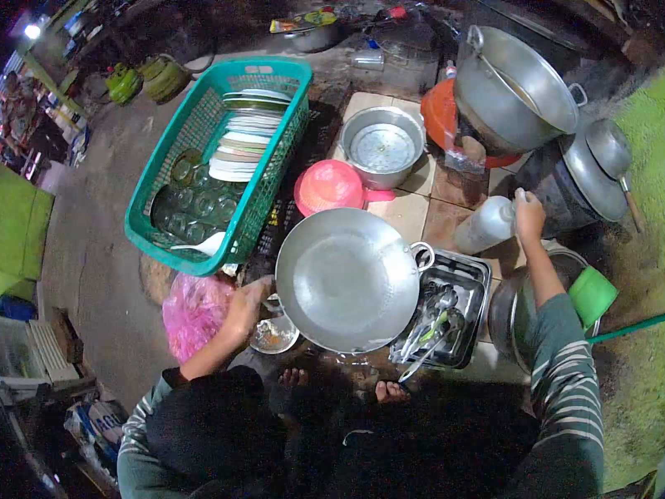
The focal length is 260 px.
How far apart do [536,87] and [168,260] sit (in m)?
0.992

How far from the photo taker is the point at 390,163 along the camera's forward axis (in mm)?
696

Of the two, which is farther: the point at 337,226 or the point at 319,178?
the point at 319,178

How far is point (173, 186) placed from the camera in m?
0.635

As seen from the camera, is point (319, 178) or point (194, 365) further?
point (319, 178)

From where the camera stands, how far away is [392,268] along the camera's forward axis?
0.535 m

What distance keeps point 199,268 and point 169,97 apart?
109.6 centimetres

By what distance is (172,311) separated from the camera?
2.099 ft

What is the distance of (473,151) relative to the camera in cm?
46.6

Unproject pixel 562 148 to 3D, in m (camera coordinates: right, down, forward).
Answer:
(0.506, -0.225, 0.361)

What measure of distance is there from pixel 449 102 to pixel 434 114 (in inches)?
2.48

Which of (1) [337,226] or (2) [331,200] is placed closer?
(1) [337,226]

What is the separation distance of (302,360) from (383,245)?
1.345 ft

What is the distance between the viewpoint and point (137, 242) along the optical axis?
1.711 feet

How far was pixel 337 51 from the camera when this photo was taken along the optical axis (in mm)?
862

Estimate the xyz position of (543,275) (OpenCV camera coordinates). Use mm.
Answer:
(346, 46, 315)

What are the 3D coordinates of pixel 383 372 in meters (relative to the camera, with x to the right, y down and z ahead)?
(0.142, 0.361, 0.681)

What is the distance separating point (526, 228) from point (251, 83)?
34.35 inches

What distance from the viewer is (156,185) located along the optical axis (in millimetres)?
621

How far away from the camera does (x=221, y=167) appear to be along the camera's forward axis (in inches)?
23.19

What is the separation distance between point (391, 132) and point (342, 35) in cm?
65.5
